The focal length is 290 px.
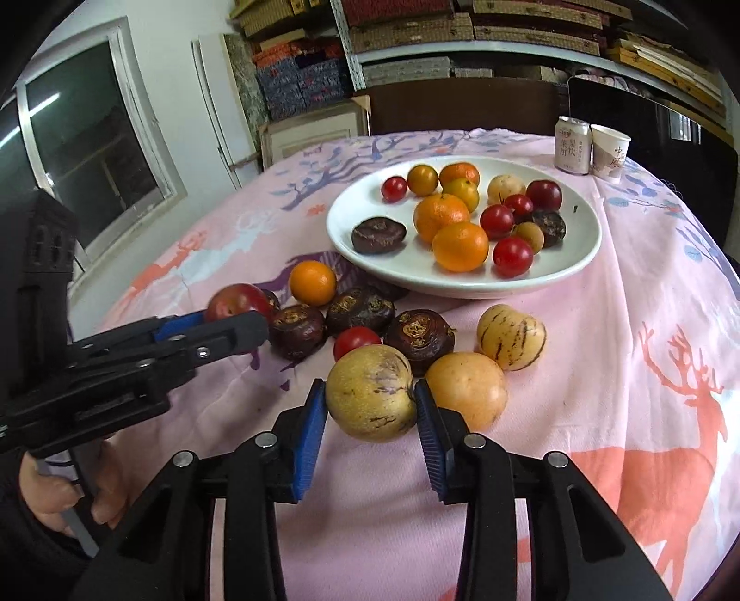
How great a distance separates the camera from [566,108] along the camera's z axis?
2.216ft

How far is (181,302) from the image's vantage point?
0.885 ft

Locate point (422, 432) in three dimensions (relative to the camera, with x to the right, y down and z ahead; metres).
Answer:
(0.019, 0.044, 0.099)

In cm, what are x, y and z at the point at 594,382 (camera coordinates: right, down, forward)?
(12.9, 3.9, 12.5)

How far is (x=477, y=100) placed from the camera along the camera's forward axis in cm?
85.1

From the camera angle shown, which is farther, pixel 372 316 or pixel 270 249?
pixel 270 249

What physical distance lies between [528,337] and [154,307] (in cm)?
37.1

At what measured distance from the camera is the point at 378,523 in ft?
0.35

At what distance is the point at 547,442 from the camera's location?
0.11 meters

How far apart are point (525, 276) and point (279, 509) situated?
21.7 cm

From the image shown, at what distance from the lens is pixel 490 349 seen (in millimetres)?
139

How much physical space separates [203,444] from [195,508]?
125mm

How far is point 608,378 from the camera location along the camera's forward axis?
0.12 metres

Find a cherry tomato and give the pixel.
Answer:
(354, 340)

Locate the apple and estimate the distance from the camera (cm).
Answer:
(234, 298), 14.5 cm

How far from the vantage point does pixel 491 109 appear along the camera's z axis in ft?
2.80

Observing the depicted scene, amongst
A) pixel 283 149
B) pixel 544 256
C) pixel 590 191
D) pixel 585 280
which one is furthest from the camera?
pixel 283 149

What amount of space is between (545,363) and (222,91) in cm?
170.4

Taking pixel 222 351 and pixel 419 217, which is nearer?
pixel 222 351
